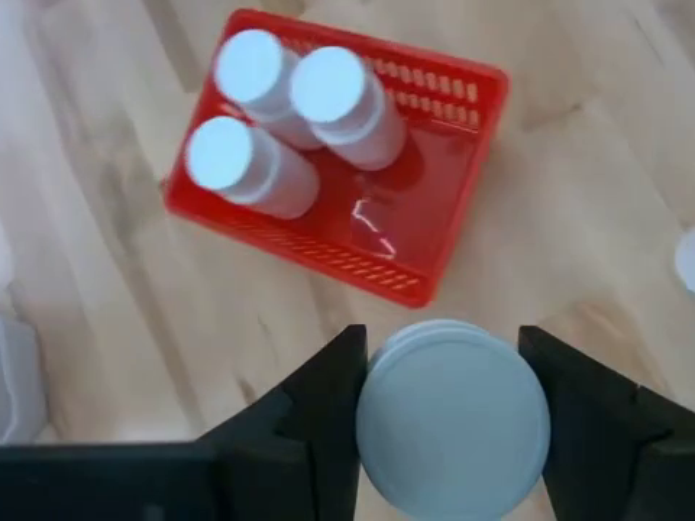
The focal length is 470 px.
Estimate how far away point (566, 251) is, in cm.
25.8
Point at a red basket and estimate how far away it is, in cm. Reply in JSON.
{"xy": [375, 233], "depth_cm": 28.2}
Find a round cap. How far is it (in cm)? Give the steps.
Position in the image: (452, 424)
Edges: (356, 421), (549, 421)
Size in the image = 549 − 356 = 193 px
True size ≈ 3.5 cm
Distance from the camera = focal length × true size ÷ size in the image = 470 × 3.5 ÷ 193 = 8.5 cm
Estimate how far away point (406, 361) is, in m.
0.086
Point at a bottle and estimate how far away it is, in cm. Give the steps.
Position in the image: (340, 100)
Edges: (316, 135), (380, 83)
Size in the image = √((380 − 316)² + (135 − 83)²) = 82 px
True size ≈ 4.1 cm
Distance from the camera = focal length × true size ÷ size in the image = 470 × 4.1 ÷ 82 = 23.5 cm
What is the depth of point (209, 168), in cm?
22.7
